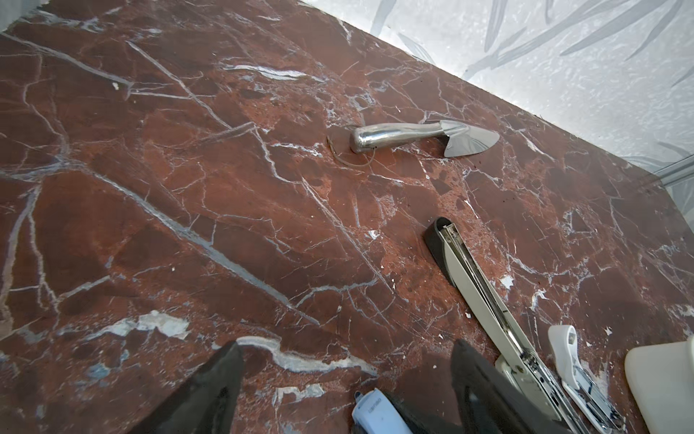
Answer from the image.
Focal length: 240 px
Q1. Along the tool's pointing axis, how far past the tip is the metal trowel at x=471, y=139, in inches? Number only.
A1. 12.1

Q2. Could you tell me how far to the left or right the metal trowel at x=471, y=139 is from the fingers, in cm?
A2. 19.1 right

